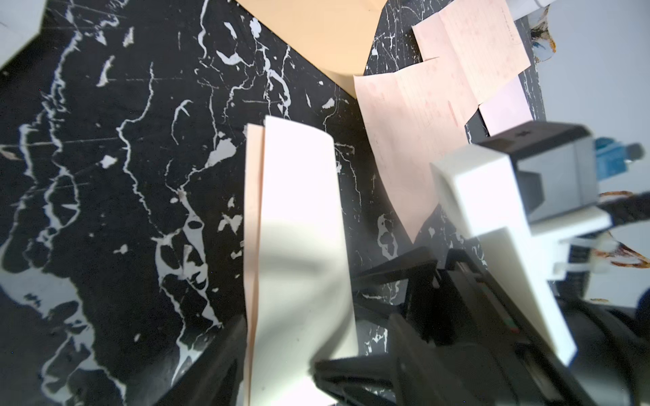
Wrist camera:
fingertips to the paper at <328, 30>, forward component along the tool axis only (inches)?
7.3 in
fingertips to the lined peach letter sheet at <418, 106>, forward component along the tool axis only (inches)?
8.4 in
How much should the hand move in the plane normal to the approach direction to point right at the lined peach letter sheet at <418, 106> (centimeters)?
11.5 cm to the right, 5.9 cm up
